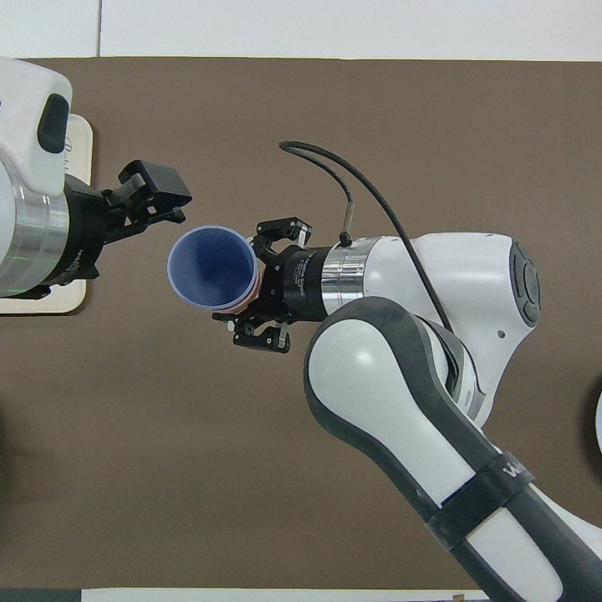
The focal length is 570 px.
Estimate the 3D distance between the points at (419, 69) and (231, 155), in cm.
32.3
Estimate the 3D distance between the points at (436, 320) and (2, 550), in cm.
73.8
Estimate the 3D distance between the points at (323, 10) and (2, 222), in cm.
78.5
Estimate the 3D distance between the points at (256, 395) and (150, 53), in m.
0.558
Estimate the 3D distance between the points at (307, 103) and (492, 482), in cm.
70.9
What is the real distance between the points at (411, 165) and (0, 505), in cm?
78.1
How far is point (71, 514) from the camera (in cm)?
81.3
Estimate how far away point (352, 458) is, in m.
0.833
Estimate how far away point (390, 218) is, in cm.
87.4
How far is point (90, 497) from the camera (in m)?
0.815
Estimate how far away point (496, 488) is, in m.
0.325
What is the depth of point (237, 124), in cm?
88.9
